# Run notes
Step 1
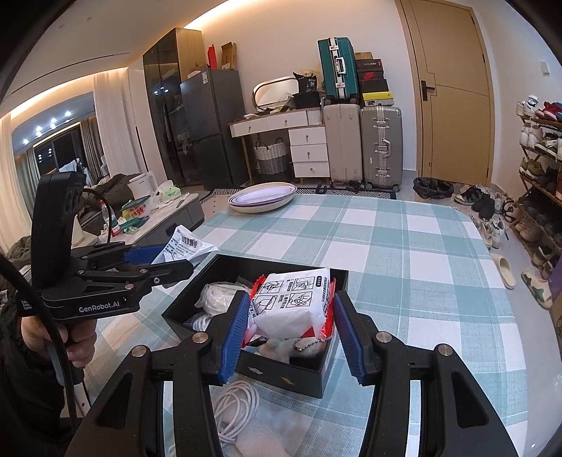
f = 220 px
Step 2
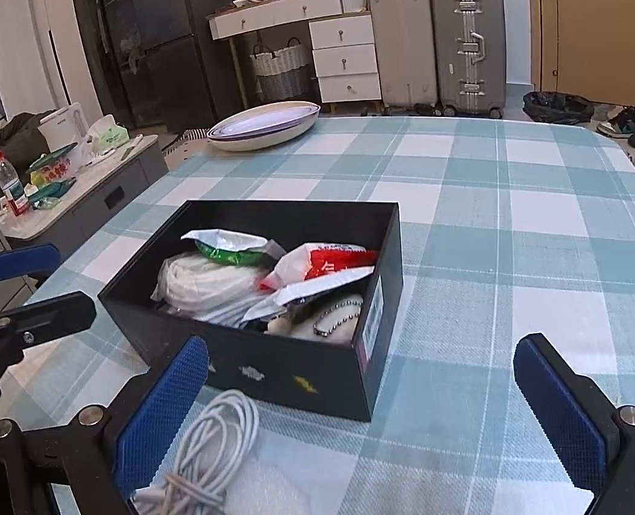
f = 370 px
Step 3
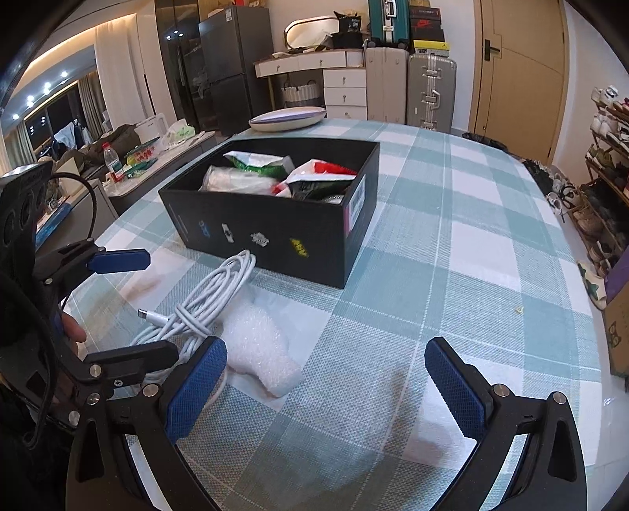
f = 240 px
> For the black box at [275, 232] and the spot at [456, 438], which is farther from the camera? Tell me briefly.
The black box at [275, 232], I'd say.
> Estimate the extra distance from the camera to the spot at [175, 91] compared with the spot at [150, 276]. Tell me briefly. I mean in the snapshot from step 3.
Estimated 1.68 m.
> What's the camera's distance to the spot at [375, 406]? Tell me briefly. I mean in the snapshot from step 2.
Depth: 0.21 m.
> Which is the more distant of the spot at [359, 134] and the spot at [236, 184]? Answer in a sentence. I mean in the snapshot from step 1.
The spot at [236, 184] is further away.
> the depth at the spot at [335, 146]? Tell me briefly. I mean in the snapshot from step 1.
1.69 m from the camera.
